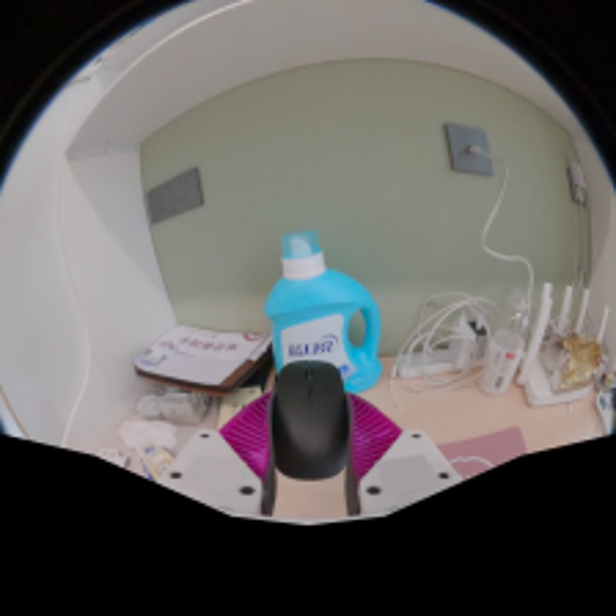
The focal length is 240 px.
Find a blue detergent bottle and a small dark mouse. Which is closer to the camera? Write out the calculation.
Blue detergent bottle: at (312, 309), depth ≈ 32.7 cm
Small dark mouse: at (309, 411), depth ≈ 12.1 cm
Depths: 12.1 < 32.7
Answer: small dark mouse
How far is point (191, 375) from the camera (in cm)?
37.8
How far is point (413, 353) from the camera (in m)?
0.438
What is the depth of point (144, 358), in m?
0.432
